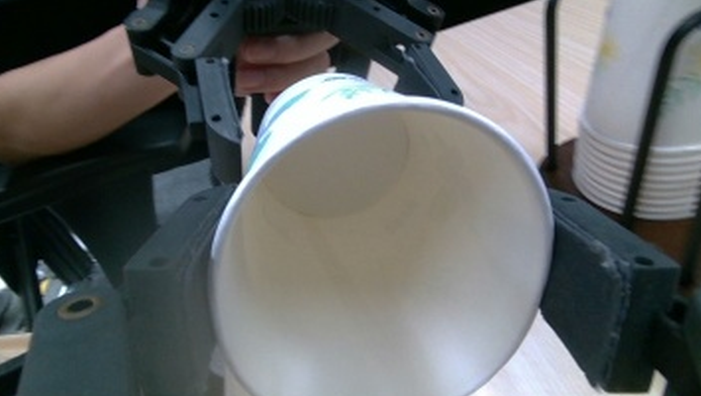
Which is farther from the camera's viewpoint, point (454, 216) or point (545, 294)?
point (454, 216)

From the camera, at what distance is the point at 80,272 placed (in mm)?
1292

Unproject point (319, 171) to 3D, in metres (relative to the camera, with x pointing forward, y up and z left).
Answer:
(0.153, 0.010, 0.011)

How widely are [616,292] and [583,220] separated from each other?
0.059 feet

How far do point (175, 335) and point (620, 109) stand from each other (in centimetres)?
22.5

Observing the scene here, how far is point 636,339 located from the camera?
7.1 cm

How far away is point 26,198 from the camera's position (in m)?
0.369

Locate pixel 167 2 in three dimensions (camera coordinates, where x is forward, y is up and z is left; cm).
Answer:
(16.2, 7.6, 7.1)

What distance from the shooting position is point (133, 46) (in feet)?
0.513

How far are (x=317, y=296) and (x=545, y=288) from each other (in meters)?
0.053

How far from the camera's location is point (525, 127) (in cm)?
34.5

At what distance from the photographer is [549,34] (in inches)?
9.26

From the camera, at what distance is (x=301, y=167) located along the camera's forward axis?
0.499ft

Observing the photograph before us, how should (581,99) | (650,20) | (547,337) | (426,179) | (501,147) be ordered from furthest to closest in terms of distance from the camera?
(581,99) → (547,337) → (650,20) → (426,179) → (501,147)

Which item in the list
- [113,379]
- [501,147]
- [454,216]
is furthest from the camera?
[454,216]

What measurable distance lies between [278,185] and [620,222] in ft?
0.619

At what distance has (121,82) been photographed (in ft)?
1.099

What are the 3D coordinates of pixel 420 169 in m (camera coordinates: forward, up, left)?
(0.139, 0.009, -0.023)

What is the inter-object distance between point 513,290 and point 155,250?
0.070 metres

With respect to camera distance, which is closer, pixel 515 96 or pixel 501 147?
pixel 501 147

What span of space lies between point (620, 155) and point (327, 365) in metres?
0.202

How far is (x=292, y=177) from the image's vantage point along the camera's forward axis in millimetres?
154

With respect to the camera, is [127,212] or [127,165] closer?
[127,165]
